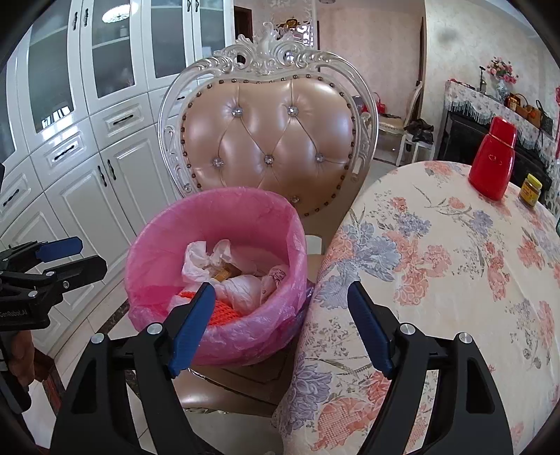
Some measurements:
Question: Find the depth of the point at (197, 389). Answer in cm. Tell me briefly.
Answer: Maybe 35.5 cm.

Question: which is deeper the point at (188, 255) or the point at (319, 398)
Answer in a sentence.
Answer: The point at (188, 255) is the farther one.

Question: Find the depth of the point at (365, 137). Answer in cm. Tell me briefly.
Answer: Somewhere near 46.3 cm.

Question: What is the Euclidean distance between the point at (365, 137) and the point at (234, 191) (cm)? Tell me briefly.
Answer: Somewhere around 35.3 cm.

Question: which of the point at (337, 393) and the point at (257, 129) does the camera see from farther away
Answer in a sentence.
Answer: The farther one is the point at (257, 129).

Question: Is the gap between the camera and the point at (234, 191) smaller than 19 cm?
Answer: No.

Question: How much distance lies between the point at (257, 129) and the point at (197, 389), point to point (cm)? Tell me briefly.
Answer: Close to 59.2 cm.

